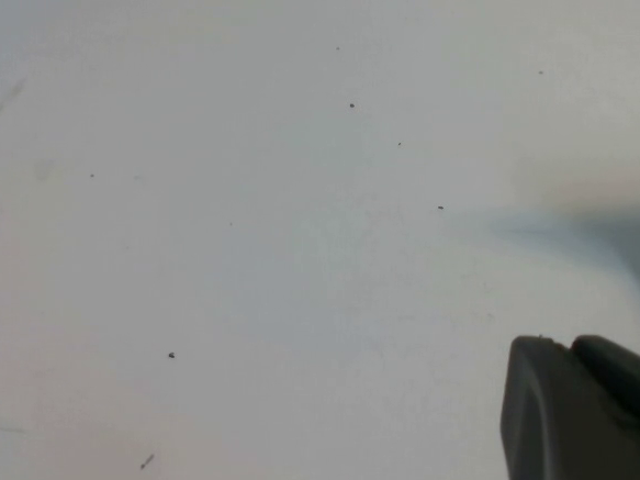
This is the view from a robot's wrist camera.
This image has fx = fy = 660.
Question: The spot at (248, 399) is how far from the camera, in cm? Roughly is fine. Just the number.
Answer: 25

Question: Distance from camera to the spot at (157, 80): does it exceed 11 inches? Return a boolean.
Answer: True

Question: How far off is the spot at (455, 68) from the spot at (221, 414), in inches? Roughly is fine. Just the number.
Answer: 10

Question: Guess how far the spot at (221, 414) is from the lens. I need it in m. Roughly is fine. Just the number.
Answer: 0.25

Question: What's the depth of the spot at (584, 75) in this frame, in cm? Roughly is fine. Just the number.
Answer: 40

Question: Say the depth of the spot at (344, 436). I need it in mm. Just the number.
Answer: 239

